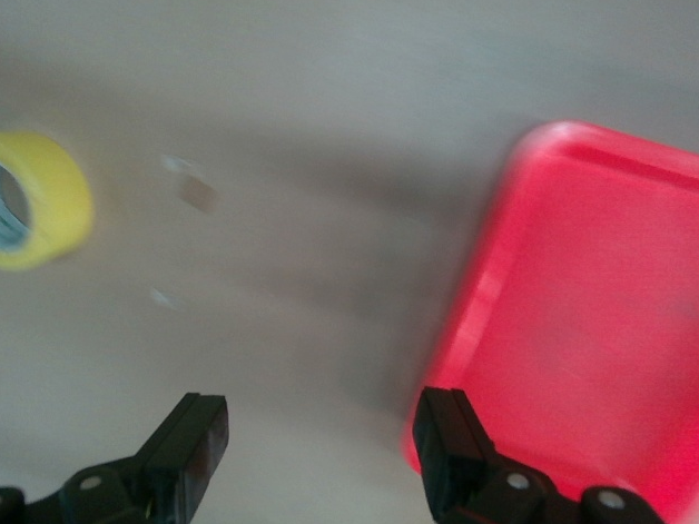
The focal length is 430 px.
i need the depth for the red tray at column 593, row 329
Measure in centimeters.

About 36 centimeters.

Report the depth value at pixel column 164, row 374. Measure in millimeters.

About 442 millimeters.

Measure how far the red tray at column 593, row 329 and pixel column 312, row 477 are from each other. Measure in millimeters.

About 319 millimeters.

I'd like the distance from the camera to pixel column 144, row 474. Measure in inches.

About 5 inches.

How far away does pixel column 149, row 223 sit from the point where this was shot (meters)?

About 0.39 meters.

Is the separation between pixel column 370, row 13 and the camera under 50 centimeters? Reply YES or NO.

YES.

